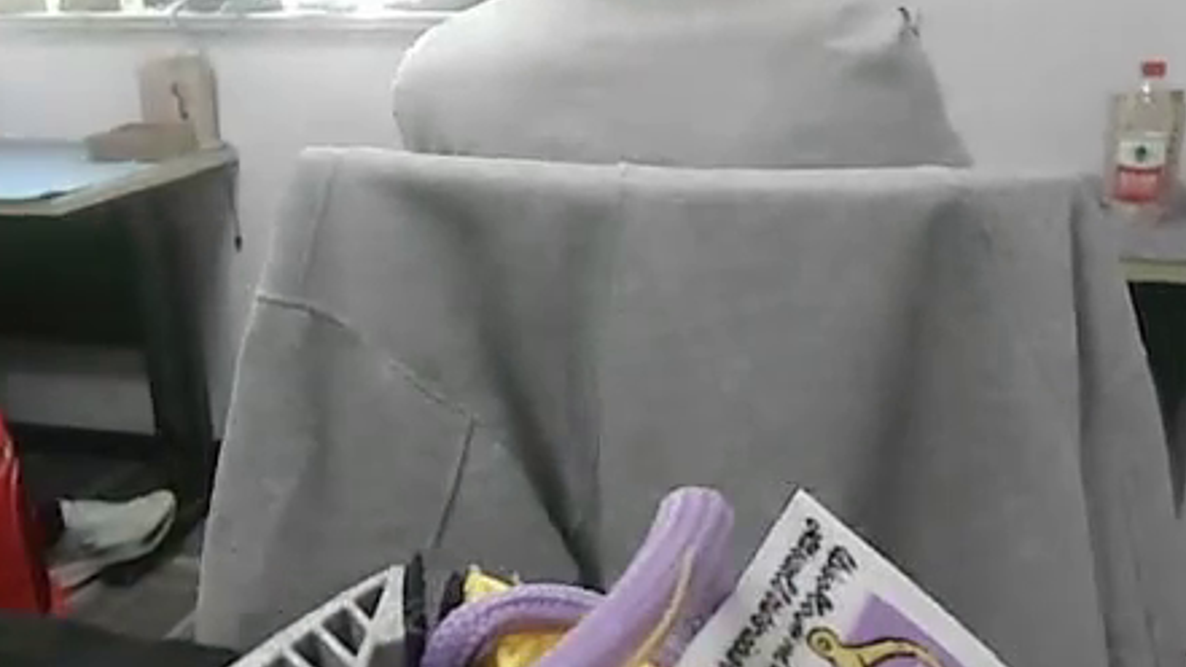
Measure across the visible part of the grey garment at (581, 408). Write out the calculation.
Real size: about 55.0 cm
Edge pixels: (240, 362), (1167, 487)
Apparent size = sqrt((1167 - 240)^2 + (487 - 362)^2) = 935 px
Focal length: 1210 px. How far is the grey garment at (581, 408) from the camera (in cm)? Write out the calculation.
Depth = focal length * real size / apparent size = 1210 * 55.0 / 935 = 71.2 cm
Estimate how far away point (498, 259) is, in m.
0.71
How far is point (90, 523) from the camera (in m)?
2.31
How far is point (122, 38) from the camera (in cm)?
248.1
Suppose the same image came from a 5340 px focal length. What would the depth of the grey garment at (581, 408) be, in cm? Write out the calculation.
Depth = focal length * real size / apparent size = 5340 * 55.0 / 935 = 314.1 cm
